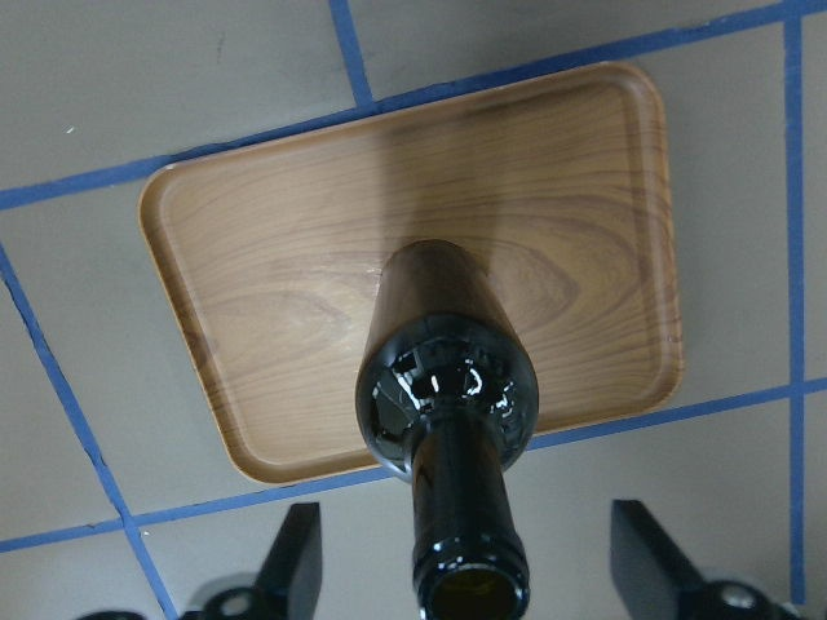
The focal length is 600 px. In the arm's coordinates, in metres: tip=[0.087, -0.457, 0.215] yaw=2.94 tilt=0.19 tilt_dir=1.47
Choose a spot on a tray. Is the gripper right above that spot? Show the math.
Tray: at (540, 175)
Where the gripper would land: (463, 527)
Offset right in the picture ~ 0.066 m
Offset up in the picture ~ 0.072 m
Picture right, in the arm's axes = (cos(yaw), sin(yaw)) = (cos(2.94), sin(2.94)) = (-0.980, 0.200)
Picture up, in the arm's axes = (-sin(yaw), cos(yaw)) = (-0.200, -0.980)
Move = offset right * picture right + offset up * picture up = 0.066 * (-0.980, 0.200) + 0.072 * (-0.200, -0.980) = (-0.079, -0.057) m
New position = tip + move = (0.087, -0.457) + (-0.079, -0.057) = (0.008, -0.514) m
Distance to move = sqrt((-0.079)**2 + (-0.057)**2) = 0.097 m
Lined up (within 0.02 m)? 0.097 >= 0.02, so no
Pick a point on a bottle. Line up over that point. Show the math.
Bottle: at (446, 384)
Where the gripper would land: (463, 527)
Offset right in the picture ~ -0.001 m
Offset up in the picture ~ 0.016 m
Picture right, in the arm's axes = (cos(yaw), sin(yaw)) = (cos(2.94), sin(2.94)) = (-0.980, 0.200)
Picture up, in the arm's axes = (-sin(yaw), cos(yaw)) = (-0.200, -0.980)
Move = offset right * picture right + offset up * picture up = -0.001 * (-0.980, 0.200) + 0.016 * (-0.200, -0.980) = (-0.002, -0.016) m
New position = tip + move = (0.087, -0.457) + (-0.002, -0.016) = (0.085, -0.473) m
Distance to move = sqrt((-0.002)**2 + (-0.016)**2) = 0.016 m
Lined up already (within 0.02 m)? 0.016 < 0.02, so yes
